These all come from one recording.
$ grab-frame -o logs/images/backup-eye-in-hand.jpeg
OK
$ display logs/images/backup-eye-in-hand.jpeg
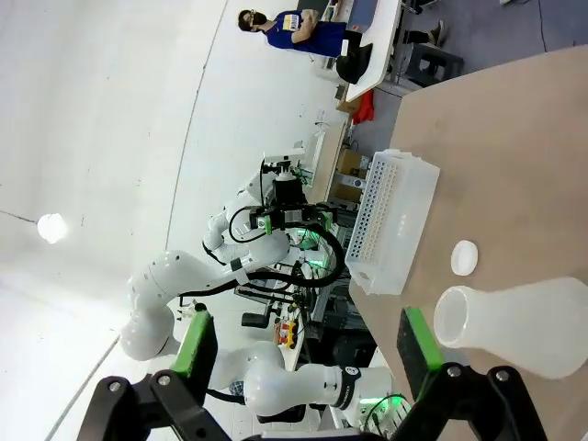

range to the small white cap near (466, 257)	0.5 metres.
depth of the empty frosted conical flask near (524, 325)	0.2 metres.
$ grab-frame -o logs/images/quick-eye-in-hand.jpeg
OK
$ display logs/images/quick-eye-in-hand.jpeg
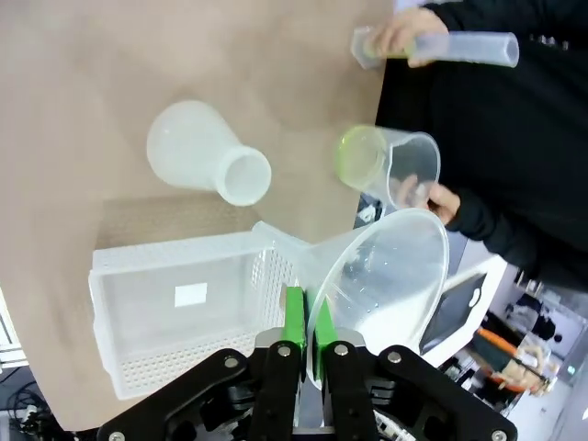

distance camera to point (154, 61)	0.3 metres.
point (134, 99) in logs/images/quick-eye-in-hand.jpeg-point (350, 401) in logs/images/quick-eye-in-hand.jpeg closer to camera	Point (350, 401) in logs/images/quick-eye-in-hand.jpeg.
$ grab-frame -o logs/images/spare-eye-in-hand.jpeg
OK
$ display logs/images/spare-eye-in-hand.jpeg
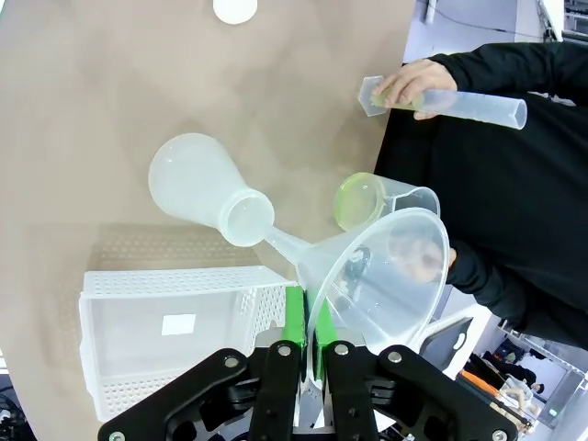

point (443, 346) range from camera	1.2 metres.
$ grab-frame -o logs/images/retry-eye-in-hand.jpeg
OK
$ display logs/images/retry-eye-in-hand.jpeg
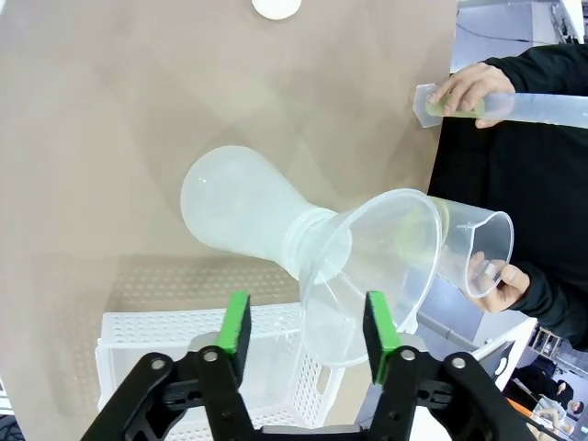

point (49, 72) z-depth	0.2 metres.
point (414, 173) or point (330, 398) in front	Point (330, 398).
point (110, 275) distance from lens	0.3 metres.
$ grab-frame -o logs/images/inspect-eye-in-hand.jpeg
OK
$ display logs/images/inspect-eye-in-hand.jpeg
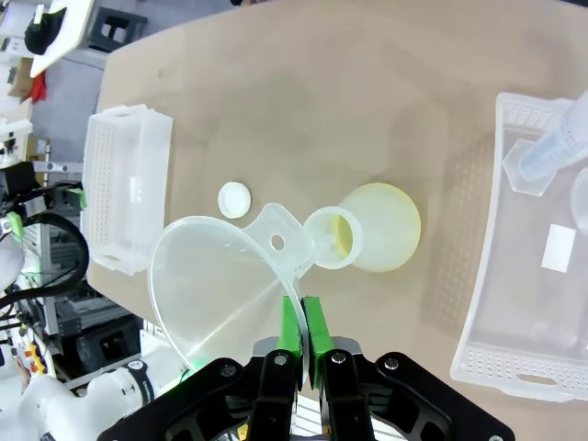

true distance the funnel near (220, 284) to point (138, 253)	0.4 metres.
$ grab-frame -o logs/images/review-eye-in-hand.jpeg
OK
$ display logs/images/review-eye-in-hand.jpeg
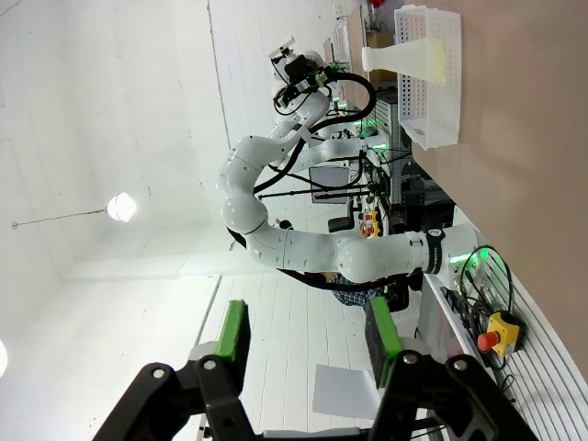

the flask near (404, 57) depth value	0.6 metres.
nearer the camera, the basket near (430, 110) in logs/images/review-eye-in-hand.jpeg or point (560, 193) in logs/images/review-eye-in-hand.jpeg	Point (560, 193) in logs/images/review-eye-in-hand.jpeg.
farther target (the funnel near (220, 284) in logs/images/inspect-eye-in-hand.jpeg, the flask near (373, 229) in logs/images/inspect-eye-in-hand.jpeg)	The flask.
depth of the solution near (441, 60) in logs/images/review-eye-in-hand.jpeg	0.5 metres.
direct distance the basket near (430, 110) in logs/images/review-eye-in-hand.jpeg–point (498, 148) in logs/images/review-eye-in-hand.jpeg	0.2 metres.
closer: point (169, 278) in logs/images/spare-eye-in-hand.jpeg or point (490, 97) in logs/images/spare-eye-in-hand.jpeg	Point (490, 97) in logs/images/spare-eye-in-hand.jpeg.
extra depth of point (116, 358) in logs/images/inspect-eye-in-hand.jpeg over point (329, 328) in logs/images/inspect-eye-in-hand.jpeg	1.5 metres.
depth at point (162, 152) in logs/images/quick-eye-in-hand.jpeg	0.3 metres.
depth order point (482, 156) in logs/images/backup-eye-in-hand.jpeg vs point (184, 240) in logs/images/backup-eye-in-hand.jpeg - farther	Point (184, 240) in logs/images/backup-eye-in-hand.jpeg.
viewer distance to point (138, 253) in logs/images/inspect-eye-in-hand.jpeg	0.5 metres.
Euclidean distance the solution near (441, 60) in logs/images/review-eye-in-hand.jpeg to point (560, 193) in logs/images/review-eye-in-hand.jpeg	0.4 metres.
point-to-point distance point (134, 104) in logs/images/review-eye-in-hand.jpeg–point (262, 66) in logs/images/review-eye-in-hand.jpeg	1.9 metres.
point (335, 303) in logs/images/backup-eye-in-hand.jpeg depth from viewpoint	2.2 metres.
